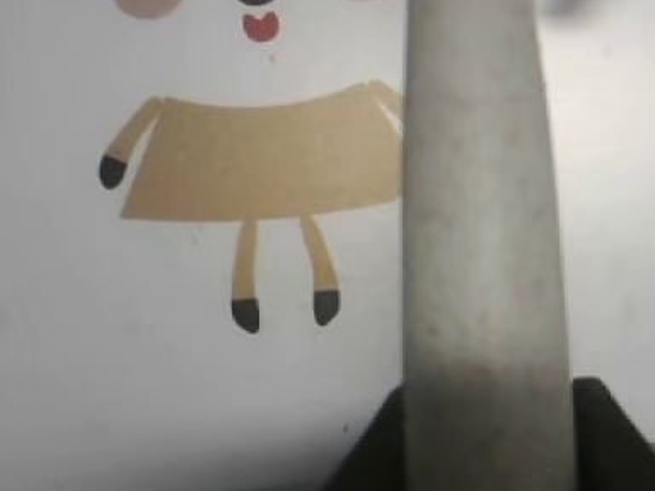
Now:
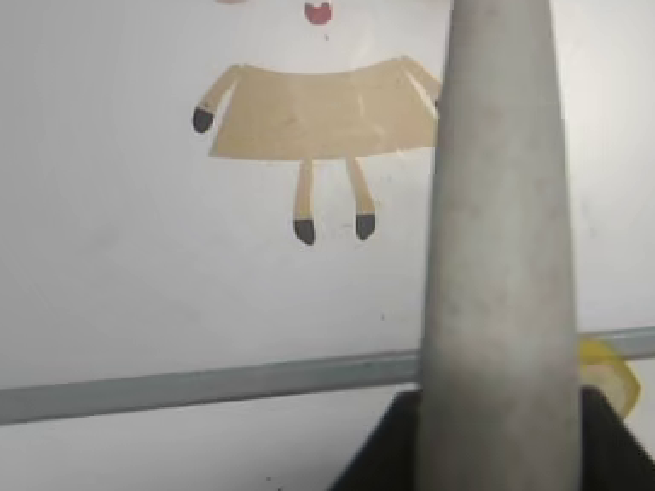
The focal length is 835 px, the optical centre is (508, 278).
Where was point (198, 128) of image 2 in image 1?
[107, 182]
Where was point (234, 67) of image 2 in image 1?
[153, 101]
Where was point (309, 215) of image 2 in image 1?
[253, 293]
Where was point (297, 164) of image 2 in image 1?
[236, 226]
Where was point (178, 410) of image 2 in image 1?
out of view
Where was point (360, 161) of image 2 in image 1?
[319, 219]
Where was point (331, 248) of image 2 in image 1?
[282, 335]
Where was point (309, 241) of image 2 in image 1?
[253, 327]
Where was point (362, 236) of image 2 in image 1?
[322, 319]
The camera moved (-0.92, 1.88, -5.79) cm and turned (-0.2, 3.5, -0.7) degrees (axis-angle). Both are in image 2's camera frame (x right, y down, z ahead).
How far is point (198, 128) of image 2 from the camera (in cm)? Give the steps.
Match in image 1: (107, 182)
Lens distortion: small
With the camera's turn undone = (107, 182) rotated by (0.2, -3.5, 0.7) degrees = (43, 171)
Parallax in x = 43 - 198 = -155 px
Pixels from centre = 43 - 508 = -465 px
Depth = (focal length * move right - pixels from centre * move ahead) / parallax = (835 * (-0.92) - (-465) * (-5.79)) / (-155) = (-768.2 - 2692.35) / (-155) = -3460.55 / (-155) = 22.3 cm
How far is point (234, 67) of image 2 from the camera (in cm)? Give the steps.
Match in image 1: (153, 101)
Lens distortion: small
With the camera's turn undone = (153, 101) rotated by (0.2, -3.5, 0.7) degrees = (93, 88)
Parallax in x = 93 - 234 = -141 px
Pixels from centre = 93 - 508 = -415 px
Depth = (focal length * move right - pixels from centre * move ahead) / parallax = (835 * (-0.92) - (-415) * (-5.79)) / (-141) = (-768.2 - 2402.85) / (-141) = -3171.05 / (-141) = 22.5 cm
